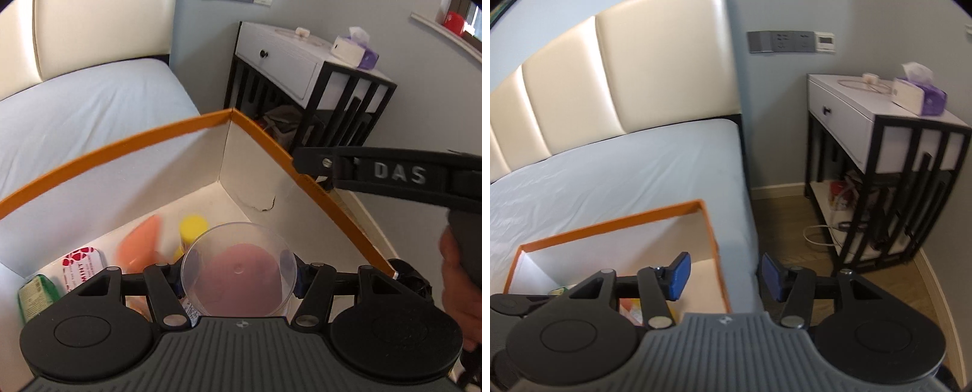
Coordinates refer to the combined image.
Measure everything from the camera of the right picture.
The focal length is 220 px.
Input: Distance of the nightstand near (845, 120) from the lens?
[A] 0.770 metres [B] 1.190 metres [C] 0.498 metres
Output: [C]
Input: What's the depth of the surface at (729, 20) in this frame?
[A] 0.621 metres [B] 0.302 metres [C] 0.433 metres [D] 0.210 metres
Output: [A]
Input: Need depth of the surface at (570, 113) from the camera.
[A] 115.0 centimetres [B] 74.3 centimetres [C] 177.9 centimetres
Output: [B]
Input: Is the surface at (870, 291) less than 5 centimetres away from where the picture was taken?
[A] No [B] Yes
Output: [A]
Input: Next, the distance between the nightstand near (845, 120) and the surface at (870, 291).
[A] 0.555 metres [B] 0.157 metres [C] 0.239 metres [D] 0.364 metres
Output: [A]
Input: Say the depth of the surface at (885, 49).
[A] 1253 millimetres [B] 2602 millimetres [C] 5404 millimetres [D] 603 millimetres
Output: [D]
